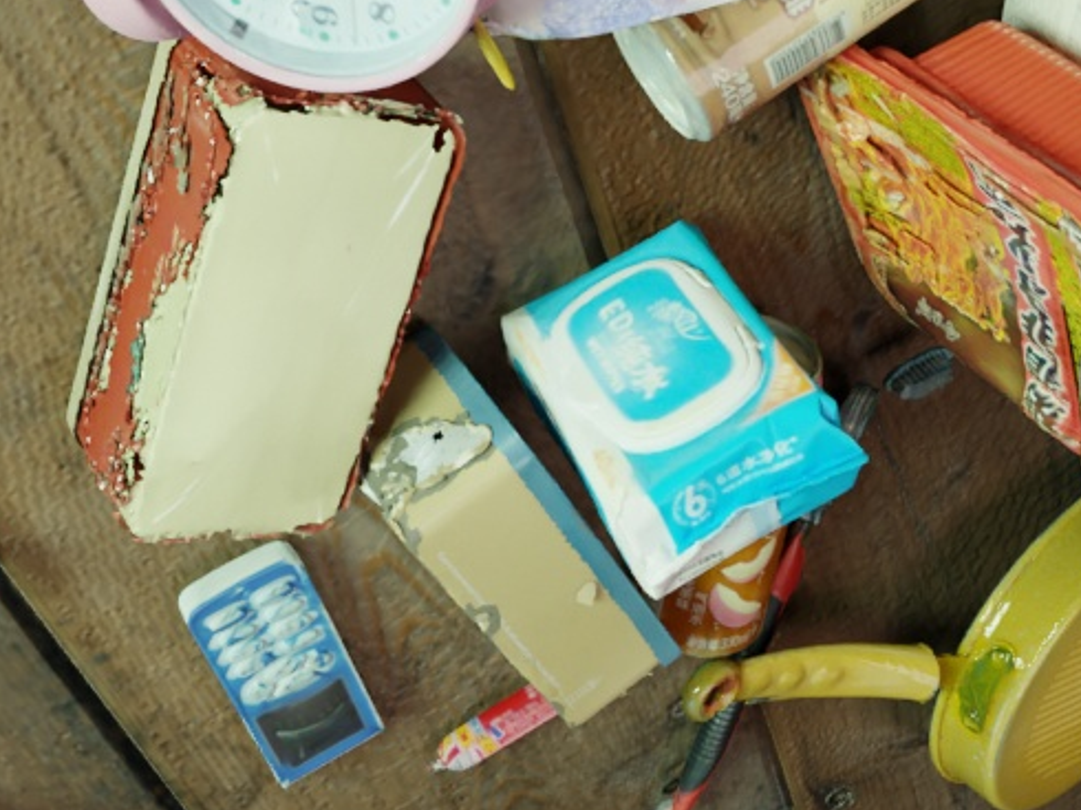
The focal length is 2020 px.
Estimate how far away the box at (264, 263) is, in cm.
65.9
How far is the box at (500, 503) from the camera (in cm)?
78.1
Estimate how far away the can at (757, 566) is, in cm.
84.8
